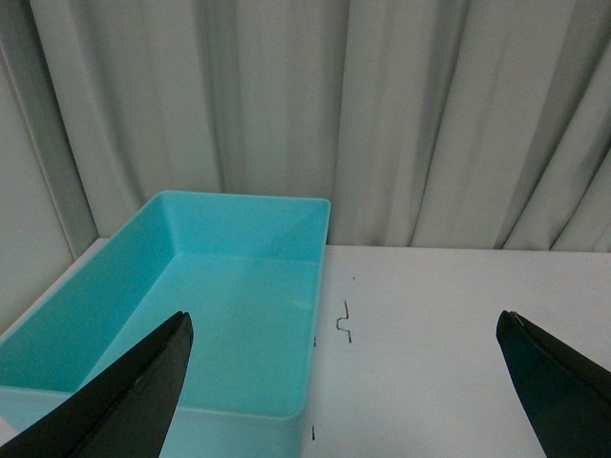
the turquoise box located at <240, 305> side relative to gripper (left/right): left
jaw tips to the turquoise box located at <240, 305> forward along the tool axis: 29.5 centimetres
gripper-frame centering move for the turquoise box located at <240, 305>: left by 9.1 centimetres, then down by 25.0 centimetres
